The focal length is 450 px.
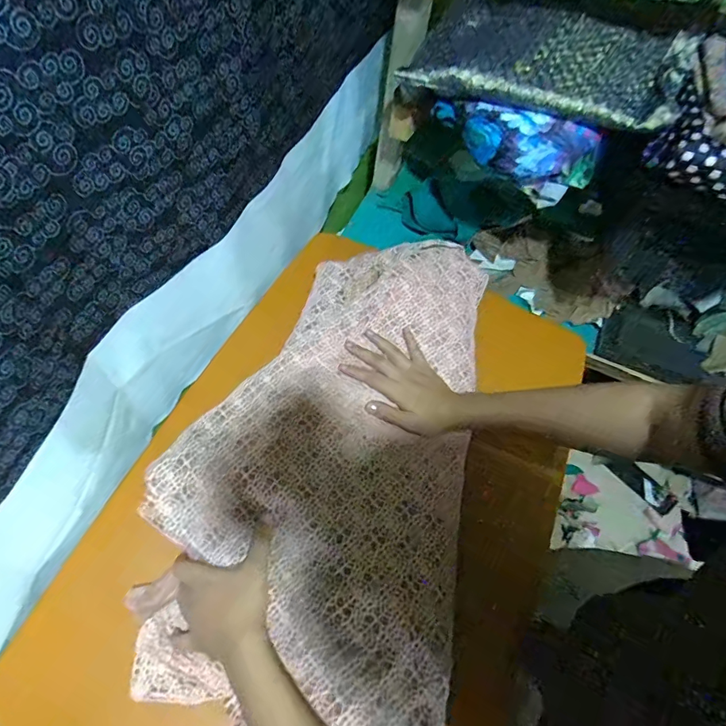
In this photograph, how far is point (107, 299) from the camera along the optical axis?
0.433m

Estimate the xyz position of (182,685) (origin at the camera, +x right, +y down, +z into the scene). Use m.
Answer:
(-0.171, 0.304, 0.411)

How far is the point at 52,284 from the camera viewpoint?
0.362m

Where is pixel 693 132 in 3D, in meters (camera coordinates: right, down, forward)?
(0.375, -0.263, 0.544)

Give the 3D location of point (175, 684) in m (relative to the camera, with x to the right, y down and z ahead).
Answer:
(-0.178, 0.303, 0.409)

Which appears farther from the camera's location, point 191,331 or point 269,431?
point 191,331

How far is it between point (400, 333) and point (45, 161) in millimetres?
405

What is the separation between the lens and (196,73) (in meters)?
0.389

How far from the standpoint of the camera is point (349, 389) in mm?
522

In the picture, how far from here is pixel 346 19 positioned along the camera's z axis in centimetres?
63.4

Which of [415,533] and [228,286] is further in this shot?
[228,286]

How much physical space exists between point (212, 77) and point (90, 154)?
0.476ft

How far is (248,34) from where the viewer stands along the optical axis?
1.395ft

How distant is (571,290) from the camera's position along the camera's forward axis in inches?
33.43

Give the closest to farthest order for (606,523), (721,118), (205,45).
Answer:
(205,45) → (721,118) → (606,523)

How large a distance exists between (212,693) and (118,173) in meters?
0.473

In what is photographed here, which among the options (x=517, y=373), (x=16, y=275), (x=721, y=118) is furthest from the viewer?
(x=517, y=373)

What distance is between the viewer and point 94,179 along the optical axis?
353 mm

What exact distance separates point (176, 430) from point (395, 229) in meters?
0.616

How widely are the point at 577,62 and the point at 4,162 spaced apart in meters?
0.652

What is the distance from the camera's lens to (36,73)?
277 millimetres

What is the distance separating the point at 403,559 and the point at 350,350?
242 mm

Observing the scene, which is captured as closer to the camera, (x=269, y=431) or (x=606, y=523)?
(x=269, y=431)
